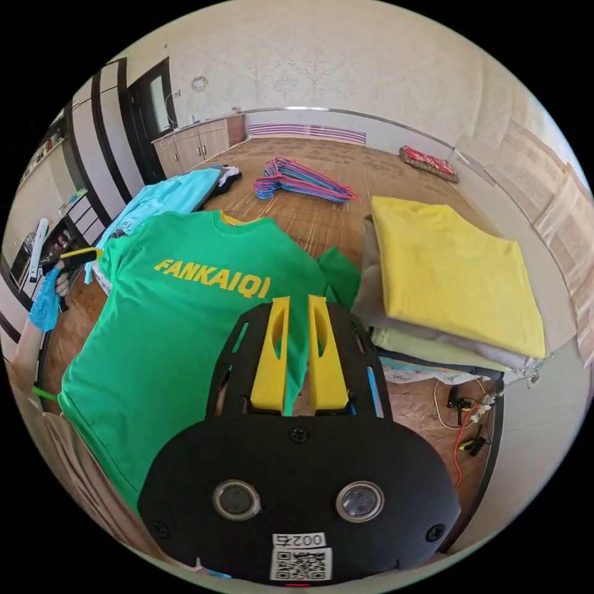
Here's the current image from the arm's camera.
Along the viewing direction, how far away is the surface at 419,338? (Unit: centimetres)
18.5 centimetres

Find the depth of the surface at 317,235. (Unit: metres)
0.471 metres

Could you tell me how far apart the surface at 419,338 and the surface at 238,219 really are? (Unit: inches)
22.1 inches

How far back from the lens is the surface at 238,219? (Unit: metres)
0.502 metres

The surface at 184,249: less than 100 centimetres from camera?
Yes

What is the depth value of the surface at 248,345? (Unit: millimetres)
80 millimetres

